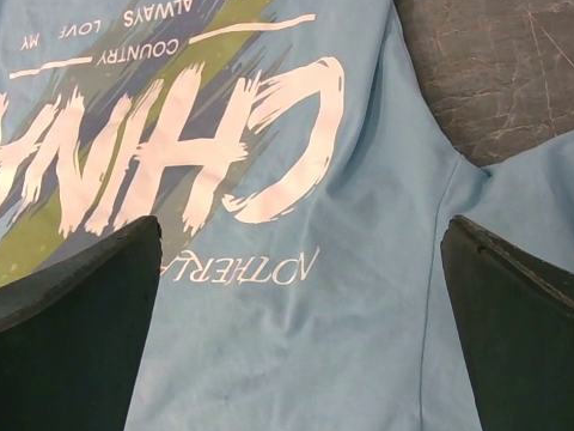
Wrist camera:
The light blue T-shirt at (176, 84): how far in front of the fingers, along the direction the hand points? Approximately 18.4 cm
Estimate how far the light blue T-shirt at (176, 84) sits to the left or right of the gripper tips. Left: 8.7 cm
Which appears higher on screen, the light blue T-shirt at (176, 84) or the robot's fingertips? The light blue T-shirt at (176, 84)
